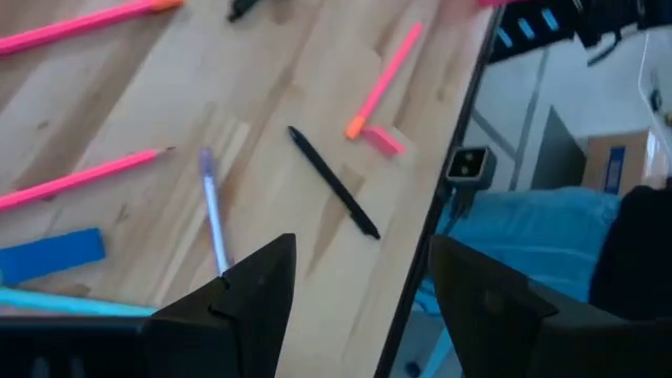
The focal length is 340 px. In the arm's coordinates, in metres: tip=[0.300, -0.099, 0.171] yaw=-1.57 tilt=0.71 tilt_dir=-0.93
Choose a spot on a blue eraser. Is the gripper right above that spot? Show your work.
Blue eraser: at (40, 257)
Going straight down, the gripper lands at: (216, 227)
Gap right in the image ~ -0.104 m
Gap up in the image ~ -0.014 m
Image right, in the arm's axes = (cos(yaw), sin(yaw)) = (cos(-1.57), sin(-1.57)) = (0.001, -1.000)
Image up, in the arm's axes = (-sin(yaw), cos(yaw)) = (1.000, 0.001)
Move = gap right * image right + gap up * image up = -0.104 * (0.001, -1.000) + (-0.014) * (1.000, 0.001) = (-0.014, 0.104) m
New position = tip + move = (0.300, -0.099) + (-0.014, 0.104) = (0.286, 0.005) m
Distance to move = sqrt((-0.014)**2 + 0.104**2) = 0.105 m
Lined up (within 0.02 m)? 0.105 >= 0.02, so no
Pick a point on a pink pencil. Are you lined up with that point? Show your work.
Pink pencil: at (59, 30)
Going straight down, the gripper lands at: (216, 227)
Gap right in the image ~ -0.099 m
Gap up in the image ~ 0.127 m
Image right, in the arm's axes = (cos(yaw), sin(yaw)) = (cos(-1.57), sin(-1.57)) = (0.001, -1.000)
Image up, in the arm's axes = (-sin(yaw), cos(yaw)) = (1.000, 0.001)
Move = gap right * image right + gap up * image up = -0.099 * (0.001, -1.000) + 0.127 * (1.000, 0.001) = (0.127, 0.099) m
New position = tip + move = (0.300, -0.099) + (0.127, 0.099) = (0.427, 0.000) m
Distance to move = sqrt(0.127**2 + 0.099**2) = 0.161 m
Lined up (within 0.02 m)? 0.161 >= 0.02, so no
